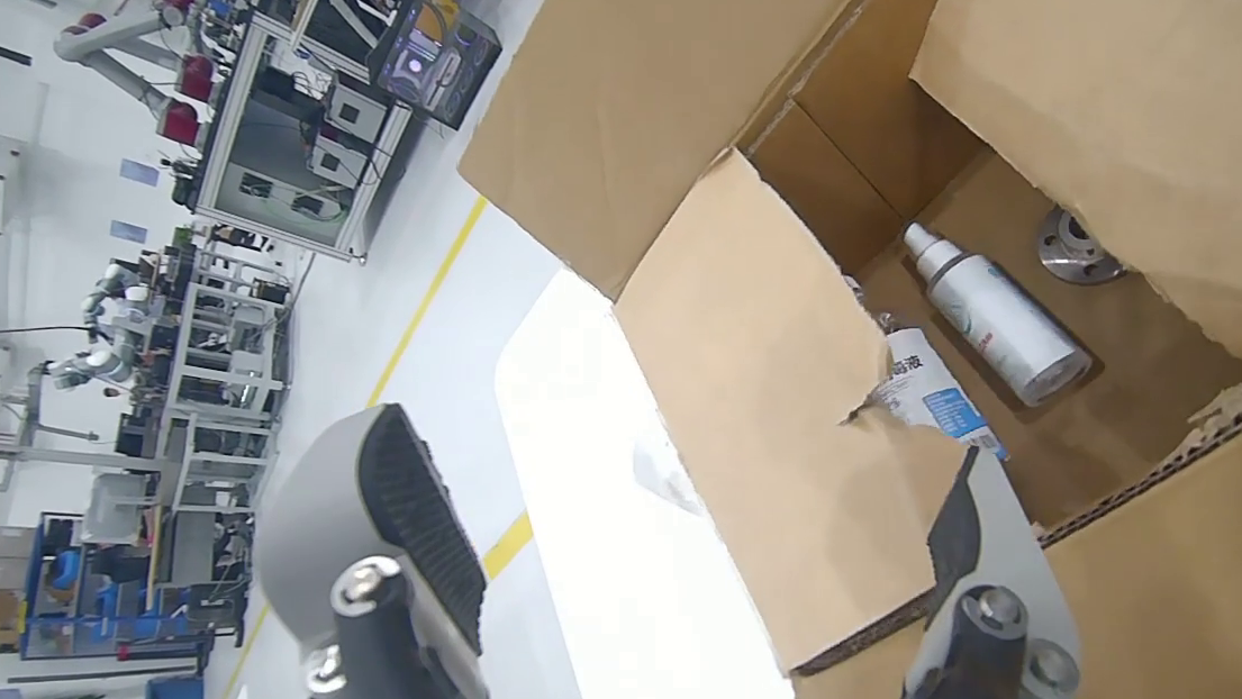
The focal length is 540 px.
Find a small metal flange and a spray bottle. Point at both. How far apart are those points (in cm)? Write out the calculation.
Small metal flange: at (1075, 248), depth ≈ 28.6 cm
Spray bottle: at (997, 319), depth ≈ 28.5 cm
Difference across the image ≈ 6.1 cm
Depth difference = 28.6 - 28.5 = 0.1 cm
Straight-line distance = sqrt(difference across the image^2 + depth difference^2) = sqrt(6.1^2 + 0.1^2) = 6.1 cm
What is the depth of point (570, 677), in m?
1.48
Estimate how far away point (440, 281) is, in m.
2.52
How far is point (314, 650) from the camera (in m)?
0.08
